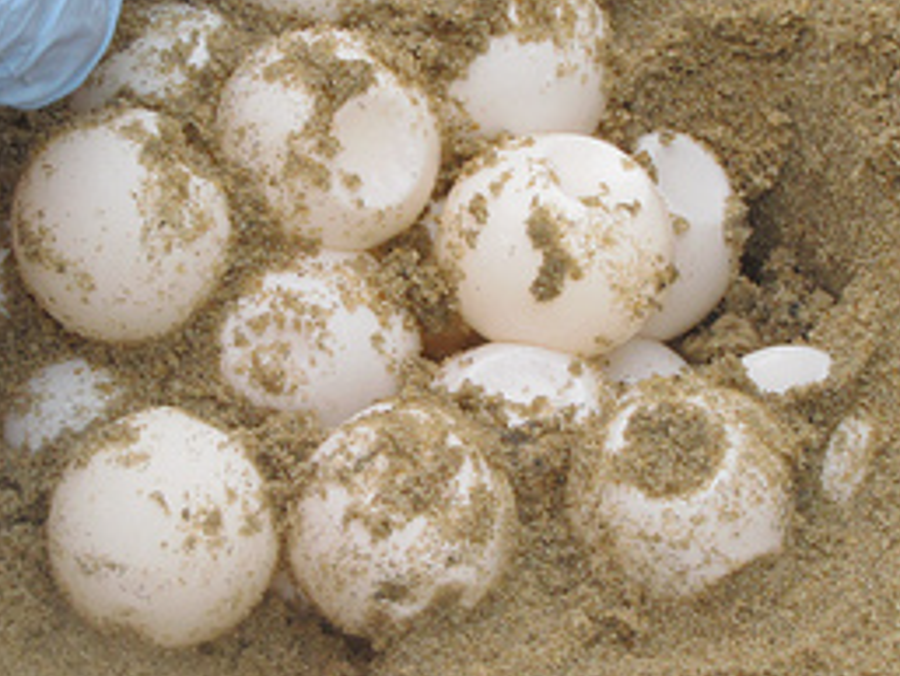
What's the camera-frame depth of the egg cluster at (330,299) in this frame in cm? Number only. 48.3
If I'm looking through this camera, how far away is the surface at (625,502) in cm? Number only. 45.7
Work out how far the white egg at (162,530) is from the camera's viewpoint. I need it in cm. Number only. 45.4
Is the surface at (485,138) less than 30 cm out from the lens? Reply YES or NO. NO
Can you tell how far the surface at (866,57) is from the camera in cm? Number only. 51.0
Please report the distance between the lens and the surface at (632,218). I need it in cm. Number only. 48.0
